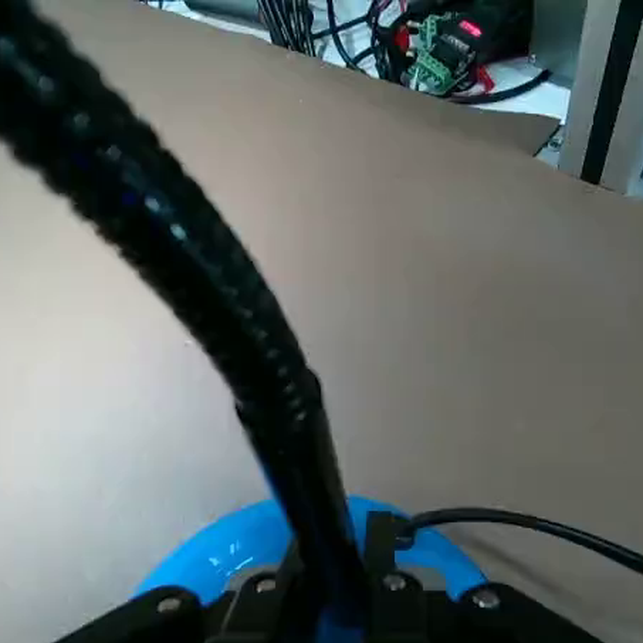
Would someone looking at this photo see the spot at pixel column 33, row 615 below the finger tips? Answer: yes
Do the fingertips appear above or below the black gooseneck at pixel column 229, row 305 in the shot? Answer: below
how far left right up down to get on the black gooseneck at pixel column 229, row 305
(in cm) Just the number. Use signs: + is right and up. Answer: -0.6, +7.0
